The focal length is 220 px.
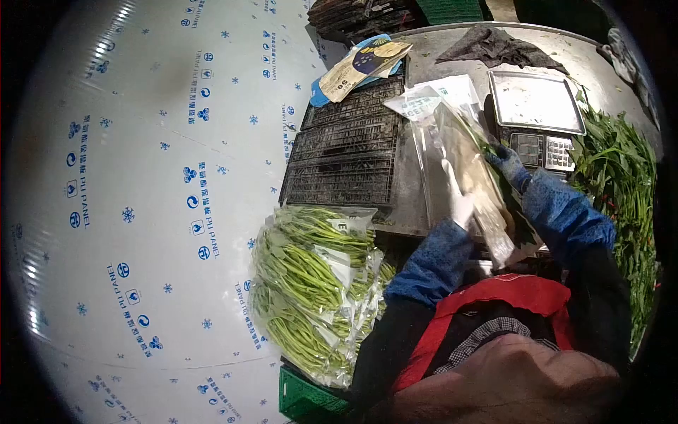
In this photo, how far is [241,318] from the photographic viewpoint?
85.1cm

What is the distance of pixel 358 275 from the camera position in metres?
0.728

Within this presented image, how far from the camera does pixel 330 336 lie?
62.0cm

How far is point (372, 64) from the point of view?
0.904 meters

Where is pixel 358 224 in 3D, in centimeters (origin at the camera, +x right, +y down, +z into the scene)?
(6.6, 4.3, 73.4)

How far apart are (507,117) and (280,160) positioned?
3.362 ft

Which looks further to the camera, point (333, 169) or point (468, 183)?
point (333, 169)

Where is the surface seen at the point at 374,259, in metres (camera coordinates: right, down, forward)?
(0.129, 0.169, 0.758)

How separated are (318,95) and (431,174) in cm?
79.8

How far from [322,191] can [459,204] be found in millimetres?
603

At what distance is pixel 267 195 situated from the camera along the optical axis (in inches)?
40.35

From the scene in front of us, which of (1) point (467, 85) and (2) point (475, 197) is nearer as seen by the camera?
(2) point (475, 197)

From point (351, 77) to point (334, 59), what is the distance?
0.775 meters

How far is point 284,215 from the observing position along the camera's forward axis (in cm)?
91.3

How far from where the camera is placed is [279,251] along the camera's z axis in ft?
2.601

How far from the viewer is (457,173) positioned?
469 millimetres

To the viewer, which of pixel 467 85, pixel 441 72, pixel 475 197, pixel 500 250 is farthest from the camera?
pixel 441 72

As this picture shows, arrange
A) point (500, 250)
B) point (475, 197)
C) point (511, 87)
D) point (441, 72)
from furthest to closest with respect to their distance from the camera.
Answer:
point (441, 72)
point (511, 87)
point (475, 197)
point (500, 250)

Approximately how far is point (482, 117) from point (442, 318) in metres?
0.736

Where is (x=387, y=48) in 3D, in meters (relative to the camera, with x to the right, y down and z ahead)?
(0.262, -0.874, 0.898)

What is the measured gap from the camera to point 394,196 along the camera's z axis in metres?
0.743

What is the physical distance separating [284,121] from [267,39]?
22.01 inches

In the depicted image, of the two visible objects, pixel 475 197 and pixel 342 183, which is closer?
pixel 475 197
